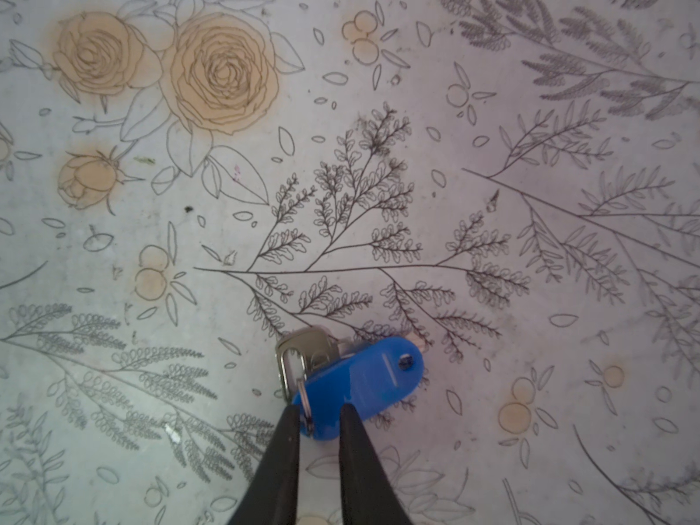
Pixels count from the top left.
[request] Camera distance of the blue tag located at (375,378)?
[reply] 97 mm
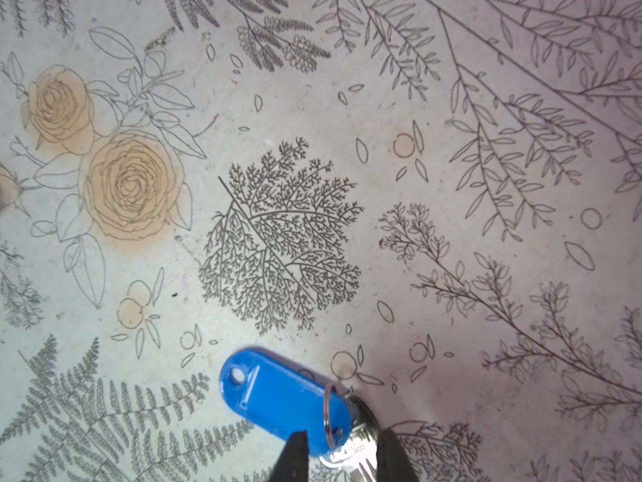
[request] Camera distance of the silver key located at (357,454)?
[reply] 125 mm
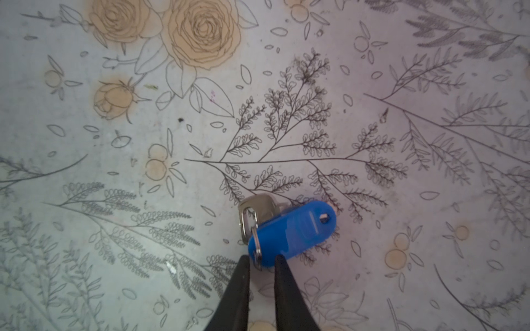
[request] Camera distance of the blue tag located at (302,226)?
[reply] 93 mm
